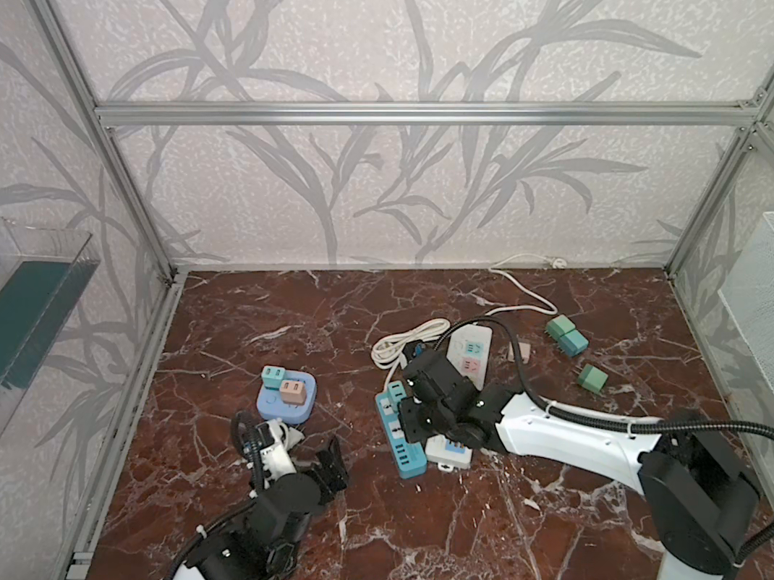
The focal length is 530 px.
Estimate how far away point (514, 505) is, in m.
0.894
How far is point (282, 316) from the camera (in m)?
1.166
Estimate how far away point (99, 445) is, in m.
1.017
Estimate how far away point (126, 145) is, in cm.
103.4
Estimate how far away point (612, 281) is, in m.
1.237
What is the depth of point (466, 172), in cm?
110.5
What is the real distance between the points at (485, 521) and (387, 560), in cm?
17.3
